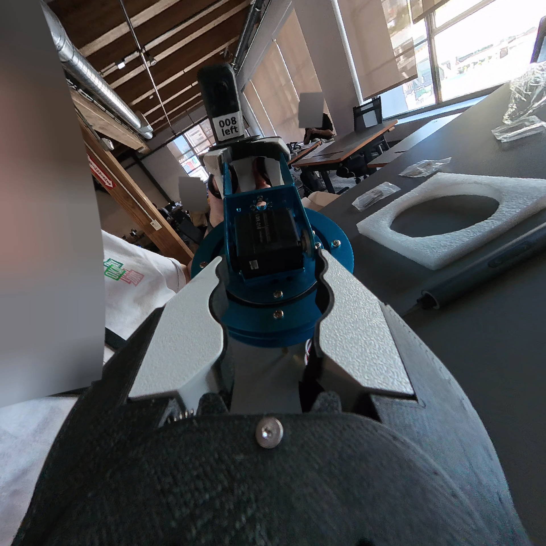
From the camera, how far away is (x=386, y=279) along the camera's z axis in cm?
21.0

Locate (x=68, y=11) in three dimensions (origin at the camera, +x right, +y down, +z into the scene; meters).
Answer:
(-2.376, -3.045, 2.668)

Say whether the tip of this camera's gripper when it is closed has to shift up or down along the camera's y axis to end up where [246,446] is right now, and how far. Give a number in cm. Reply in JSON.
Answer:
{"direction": "down", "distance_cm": 5.0}

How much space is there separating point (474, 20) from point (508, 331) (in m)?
4.330

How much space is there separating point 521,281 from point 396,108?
5166 mm

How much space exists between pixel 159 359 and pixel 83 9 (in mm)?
4647

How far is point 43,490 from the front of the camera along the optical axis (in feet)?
0.149

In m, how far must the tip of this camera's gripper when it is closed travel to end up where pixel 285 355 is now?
0.099

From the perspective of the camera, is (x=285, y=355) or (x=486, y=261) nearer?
(x=486, y=261)

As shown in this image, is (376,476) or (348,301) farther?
(348,301)

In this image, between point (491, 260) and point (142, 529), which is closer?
point (142, 529)

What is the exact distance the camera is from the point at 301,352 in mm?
195

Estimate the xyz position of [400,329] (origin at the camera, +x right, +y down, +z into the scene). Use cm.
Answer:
(4.5, 2.0, 8.1)

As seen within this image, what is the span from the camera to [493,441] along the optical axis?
0.104m

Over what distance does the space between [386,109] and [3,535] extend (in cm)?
552.8

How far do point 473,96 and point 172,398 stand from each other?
454.0 cm

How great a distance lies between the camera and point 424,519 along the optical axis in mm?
39

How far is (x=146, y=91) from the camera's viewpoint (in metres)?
4.666

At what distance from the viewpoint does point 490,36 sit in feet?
8.391

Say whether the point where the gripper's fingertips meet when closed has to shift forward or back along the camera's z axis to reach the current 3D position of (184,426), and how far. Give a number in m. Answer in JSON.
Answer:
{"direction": "back", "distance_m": 0.102}

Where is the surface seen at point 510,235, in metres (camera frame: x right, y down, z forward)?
(0.186, -0.030, 0.180)

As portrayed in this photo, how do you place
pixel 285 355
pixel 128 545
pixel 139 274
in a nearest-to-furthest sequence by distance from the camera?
1. pixel 128 545
2. pixel 285 355
3. pixel 139 274

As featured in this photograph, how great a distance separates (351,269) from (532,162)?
24.9cm

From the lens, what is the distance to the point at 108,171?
2709 mm

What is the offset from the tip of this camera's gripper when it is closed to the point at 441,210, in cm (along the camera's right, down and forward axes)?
(18.2, -5.4, 9.2)

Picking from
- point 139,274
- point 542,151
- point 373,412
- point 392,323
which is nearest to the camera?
point 373,412

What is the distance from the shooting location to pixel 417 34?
10.054 ft
